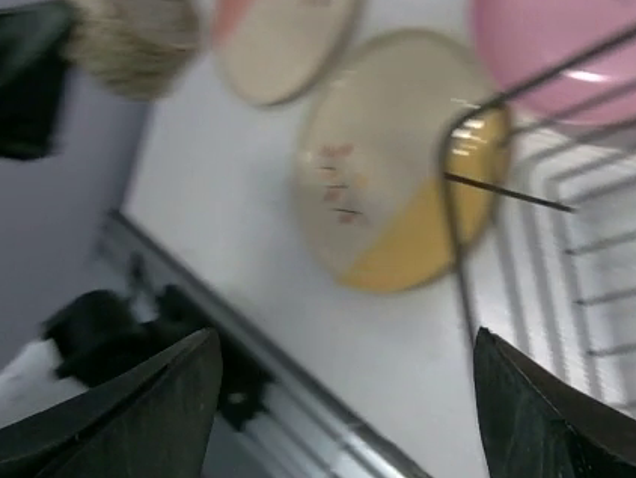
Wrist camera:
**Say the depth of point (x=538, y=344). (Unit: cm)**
36.1 cm

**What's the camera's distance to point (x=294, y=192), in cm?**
52.8 cm

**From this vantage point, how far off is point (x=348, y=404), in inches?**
18.4 in

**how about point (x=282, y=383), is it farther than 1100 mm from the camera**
no

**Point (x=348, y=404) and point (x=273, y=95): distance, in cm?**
28.9 cm

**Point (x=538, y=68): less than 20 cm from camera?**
no

